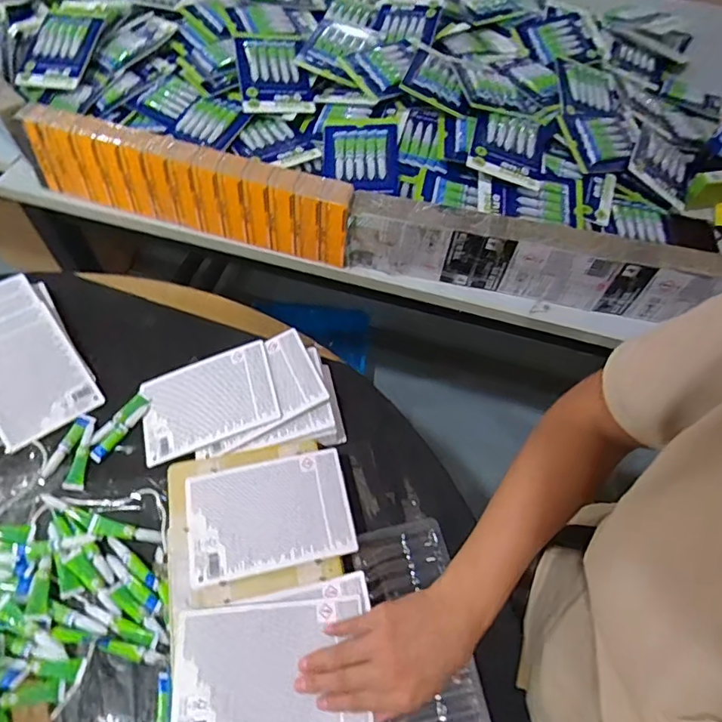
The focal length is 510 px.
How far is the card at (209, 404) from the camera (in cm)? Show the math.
Endpoints: (142, 427), (272, 378)
Physical size ≈ 17.1 cm
Apparent size = √((272 - 142)² + (427 - 378)²) = 139 px
Depth = focal length · physical size / apparent size = 510 · 17.1 / 139 = 62.7 cm
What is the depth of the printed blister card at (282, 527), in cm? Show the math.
Endpoints: (187, 534), (348, 498)
Physical size ≈ 17.6 cm
Apparent size = √((348 - 187)² + (534 - 498)²) = 165 px
Depth = focal length · physical size / apparent size = 510 · 17.6 / 165 = 54.4 cm
